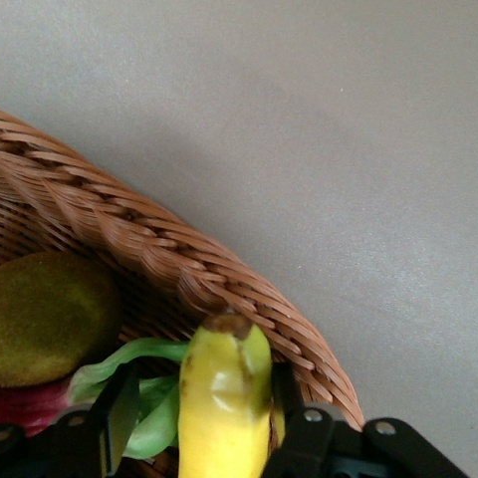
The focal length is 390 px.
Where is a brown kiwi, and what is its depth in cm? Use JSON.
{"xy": [34, 319], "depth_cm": 16.0}
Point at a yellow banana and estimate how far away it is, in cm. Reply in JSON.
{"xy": [224, 398], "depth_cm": 13.5}
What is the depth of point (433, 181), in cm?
20.8
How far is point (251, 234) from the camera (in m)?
0.214
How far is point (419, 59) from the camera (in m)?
0.205
